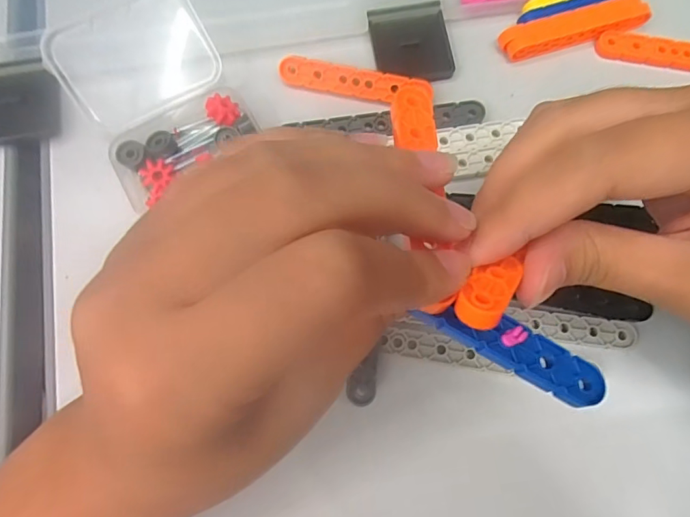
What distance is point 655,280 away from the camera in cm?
12.4

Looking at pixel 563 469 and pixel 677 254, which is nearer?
pixel 677 254

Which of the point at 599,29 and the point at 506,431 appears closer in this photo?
the point at 506,431

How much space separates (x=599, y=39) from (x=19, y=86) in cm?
28.6

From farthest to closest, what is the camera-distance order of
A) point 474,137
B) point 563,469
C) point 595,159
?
point 563,469
point 474,137
point 595,159

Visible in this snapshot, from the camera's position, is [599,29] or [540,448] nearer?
[540,448]

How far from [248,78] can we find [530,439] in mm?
215

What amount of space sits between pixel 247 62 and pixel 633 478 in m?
0.261

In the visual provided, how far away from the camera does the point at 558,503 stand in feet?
0.629

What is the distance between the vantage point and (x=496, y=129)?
15.6 cm

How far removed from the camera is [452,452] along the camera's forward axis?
0.204m

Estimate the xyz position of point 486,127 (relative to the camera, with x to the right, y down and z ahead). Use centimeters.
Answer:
(4.8, -4.4, 15.6)

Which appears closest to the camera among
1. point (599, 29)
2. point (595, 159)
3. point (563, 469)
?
point (595, 159)

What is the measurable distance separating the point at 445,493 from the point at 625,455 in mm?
78

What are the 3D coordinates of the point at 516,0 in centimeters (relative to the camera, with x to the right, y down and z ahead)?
(8.6, -12.9, 23.1)

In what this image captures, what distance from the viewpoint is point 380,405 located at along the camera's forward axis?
0.206m

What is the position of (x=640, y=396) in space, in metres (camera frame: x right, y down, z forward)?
(0.128, 0.060, 0.196)

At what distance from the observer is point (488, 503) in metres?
0.197

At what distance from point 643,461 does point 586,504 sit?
0.101 feet

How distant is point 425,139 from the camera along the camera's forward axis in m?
0.143

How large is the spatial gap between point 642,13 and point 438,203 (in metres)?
0.199

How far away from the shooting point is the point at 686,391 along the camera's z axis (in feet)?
0.637

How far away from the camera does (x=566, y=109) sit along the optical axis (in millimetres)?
131
